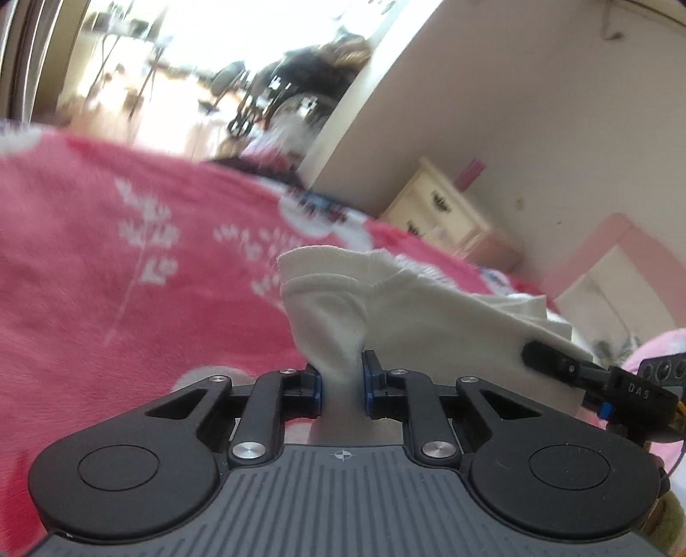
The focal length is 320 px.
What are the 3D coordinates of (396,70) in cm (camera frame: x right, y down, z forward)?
(22.9, -96.1, 122.3)

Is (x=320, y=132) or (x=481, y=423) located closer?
(x=481, y=423)

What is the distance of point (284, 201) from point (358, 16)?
245.4 centimetres

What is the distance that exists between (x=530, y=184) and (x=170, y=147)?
1.866 meters

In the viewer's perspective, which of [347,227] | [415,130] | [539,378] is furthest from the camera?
[415,130]

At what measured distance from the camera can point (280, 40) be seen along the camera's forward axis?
214.1 cm

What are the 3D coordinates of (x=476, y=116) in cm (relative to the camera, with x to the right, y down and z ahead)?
(68.7, -87.8, 144.2)

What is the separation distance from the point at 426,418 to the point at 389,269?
9.7 cm

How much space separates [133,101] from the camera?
1.398 metres

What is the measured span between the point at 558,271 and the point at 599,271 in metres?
0.185

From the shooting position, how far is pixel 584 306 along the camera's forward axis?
3.287ft

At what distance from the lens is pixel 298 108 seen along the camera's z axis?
161.0 centimetres

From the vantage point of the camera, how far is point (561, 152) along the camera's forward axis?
1.249 metres

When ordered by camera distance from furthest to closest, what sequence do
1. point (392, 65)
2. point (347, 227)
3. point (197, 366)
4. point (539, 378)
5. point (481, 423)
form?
point (392, 65)
point (347, 227)
point (197, 366)
point (539, 378)
point (481, 423)

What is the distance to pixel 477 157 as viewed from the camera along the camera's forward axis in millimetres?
1599

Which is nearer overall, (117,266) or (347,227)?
(117,266)

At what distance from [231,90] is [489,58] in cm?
160.5

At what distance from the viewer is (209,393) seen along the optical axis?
0.081 metres

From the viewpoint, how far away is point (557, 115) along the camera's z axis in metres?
1.265

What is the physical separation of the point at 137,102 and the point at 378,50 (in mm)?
1414

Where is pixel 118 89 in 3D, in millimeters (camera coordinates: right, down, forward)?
(-1496, -1280, 1449)

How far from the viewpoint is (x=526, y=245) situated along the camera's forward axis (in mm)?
1373

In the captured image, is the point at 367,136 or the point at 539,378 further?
the point at 367,136
